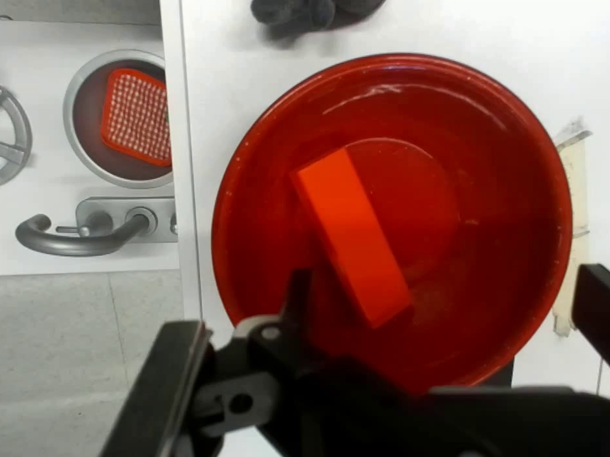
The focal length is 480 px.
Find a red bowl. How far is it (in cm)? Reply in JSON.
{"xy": [446, 140], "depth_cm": 22.9}
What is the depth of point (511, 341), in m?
0.213
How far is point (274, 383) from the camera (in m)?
0.109
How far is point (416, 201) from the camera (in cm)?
24.6
